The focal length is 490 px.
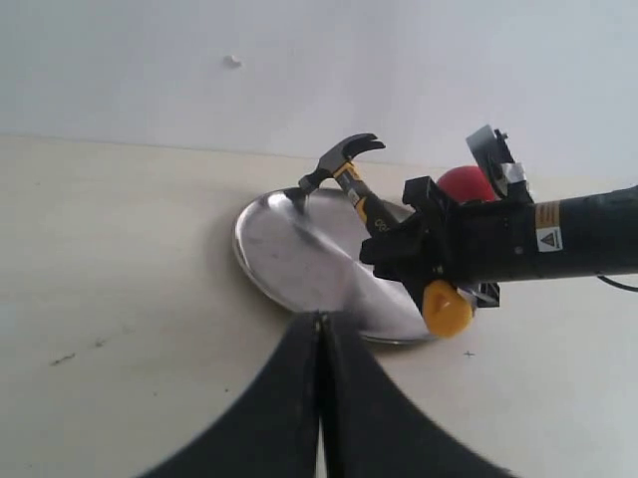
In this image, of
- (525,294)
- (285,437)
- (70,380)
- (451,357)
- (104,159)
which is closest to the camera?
(285,437)

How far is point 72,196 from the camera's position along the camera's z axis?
1.668 ft

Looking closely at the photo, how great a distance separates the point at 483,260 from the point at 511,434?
0.452 ft

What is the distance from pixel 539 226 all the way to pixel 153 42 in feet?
1.534

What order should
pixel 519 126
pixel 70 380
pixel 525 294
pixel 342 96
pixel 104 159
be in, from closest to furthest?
1. pixel 70 380
2. pixel 525 294
3. pixel 104 159
4. pixel 342 96
5. pixel 519 126

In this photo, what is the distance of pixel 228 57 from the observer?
0.600 m

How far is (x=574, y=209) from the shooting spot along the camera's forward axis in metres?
0.297

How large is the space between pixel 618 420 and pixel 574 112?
1.761 feet

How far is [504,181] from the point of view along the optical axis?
33.2cm

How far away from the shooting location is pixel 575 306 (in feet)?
1.733

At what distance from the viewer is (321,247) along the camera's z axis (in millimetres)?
519

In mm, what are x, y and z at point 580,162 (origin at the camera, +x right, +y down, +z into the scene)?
(458, -94, 863)

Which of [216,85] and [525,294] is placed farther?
[216,85]

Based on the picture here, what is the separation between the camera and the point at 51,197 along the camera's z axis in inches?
19.64

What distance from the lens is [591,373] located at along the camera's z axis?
1.441 ft

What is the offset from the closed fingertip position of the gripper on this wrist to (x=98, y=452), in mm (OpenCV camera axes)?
(-129, 105, 168)

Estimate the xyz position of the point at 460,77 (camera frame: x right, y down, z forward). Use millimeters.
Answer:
(201, -197, 695)

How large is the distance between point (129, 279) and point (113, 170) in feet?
0.657

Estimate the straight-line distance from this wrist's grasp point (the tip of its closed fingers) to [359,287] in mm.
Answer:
359

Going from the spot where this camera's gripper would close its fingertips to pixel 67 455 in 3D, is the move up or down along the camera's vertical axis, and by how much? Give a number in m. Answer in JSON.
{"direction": "down", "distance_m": 0.104}

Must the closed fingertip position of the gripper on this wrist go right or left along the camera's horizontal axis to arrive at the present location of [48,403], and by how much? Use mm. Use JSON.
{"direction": "left", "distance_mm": 168}

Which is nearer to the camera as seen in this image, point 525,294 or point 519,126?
point 525,294

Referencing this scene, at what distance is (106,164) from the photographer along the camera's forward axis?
0.579m

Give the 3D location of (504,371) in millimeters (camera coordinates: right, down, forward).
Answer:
(158, 131, 418)

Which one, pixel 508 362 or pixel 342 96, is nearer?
pixel 508 362

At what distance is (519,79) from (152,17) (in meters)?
0.509

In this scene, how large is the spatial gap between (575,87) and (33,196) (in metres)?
0.746
